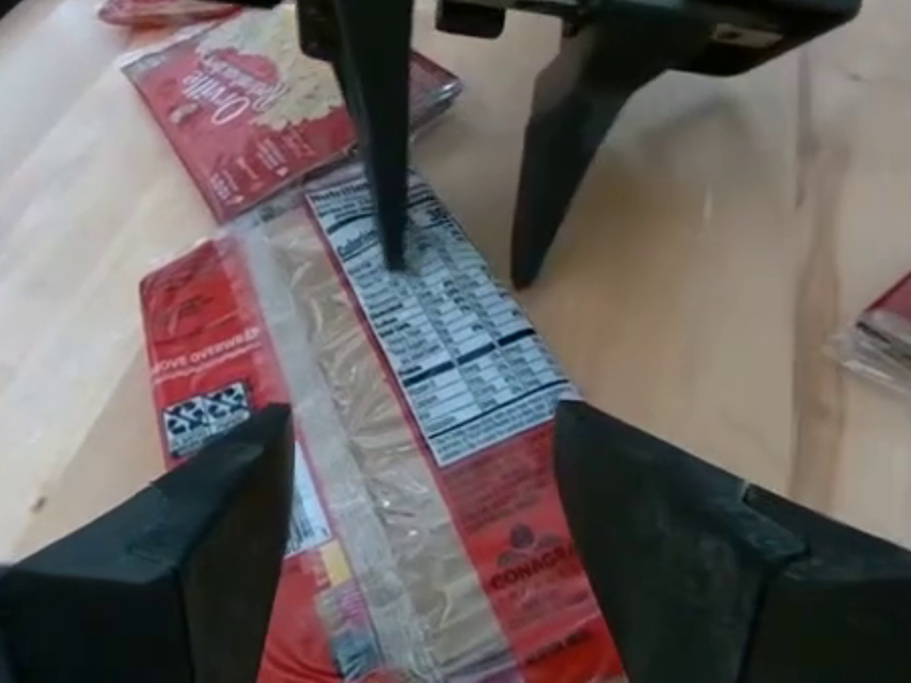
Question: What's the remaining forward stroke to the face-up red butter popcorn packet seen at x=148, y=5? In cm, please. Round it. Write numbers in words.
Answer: Thirty-one centimetres

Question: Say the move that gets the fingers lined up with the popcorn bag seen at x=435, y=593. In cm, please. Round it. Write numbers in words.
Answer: Right by zero centimetres / down by four centimetres

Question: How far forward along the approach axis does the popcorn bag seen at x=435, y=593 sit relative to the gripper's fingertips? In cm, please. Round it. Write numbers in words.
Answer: One centimetre

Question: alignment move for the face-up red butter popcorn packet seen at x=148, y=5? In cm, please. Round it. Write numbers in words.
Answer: Left by thirteen centimetres / up by ten centimetres

